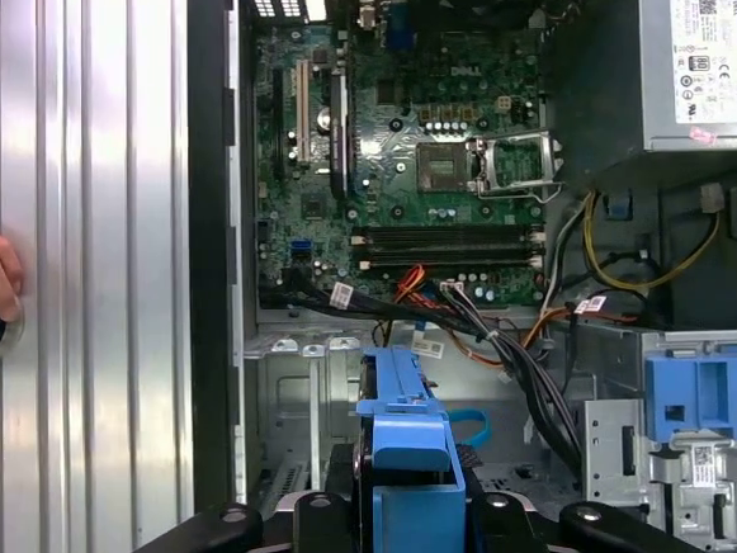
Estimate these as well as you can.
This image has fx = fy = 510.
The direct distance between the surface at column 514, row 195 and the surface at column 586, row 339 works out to 5.5 inches.
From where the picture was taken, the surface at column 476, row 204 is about 17.0 inches away.
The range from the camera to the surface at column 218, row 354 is 10.6 inches.
